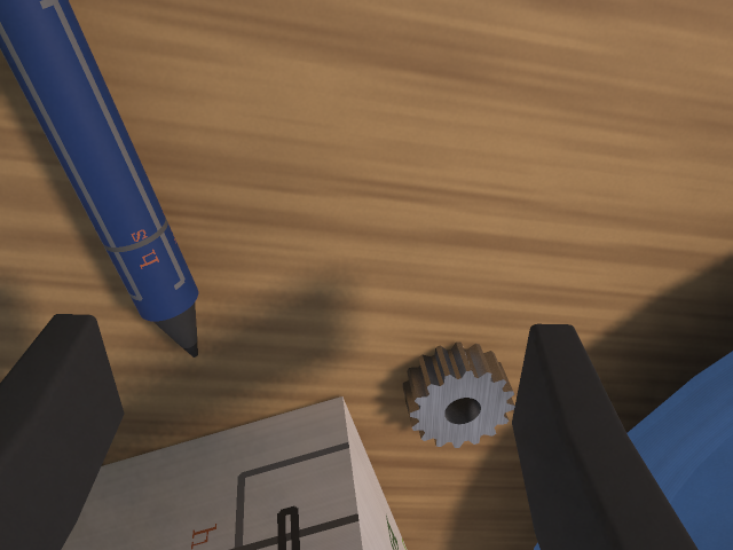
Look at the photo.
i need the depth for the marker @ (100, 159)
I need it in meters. Around 0.109 meters.
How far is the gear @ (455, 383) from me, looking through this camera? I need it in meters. About 0.150 meters.
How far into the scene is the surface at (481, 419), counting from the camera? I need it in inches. I'd estimate 6.2 inches.
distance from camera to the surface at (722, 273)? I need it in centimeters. 15.5 centimeters from the camera.
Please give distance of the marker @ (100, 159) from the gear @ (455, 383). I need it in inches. approx 3.5 inches
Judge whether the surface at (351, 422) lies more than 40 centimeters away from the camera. no
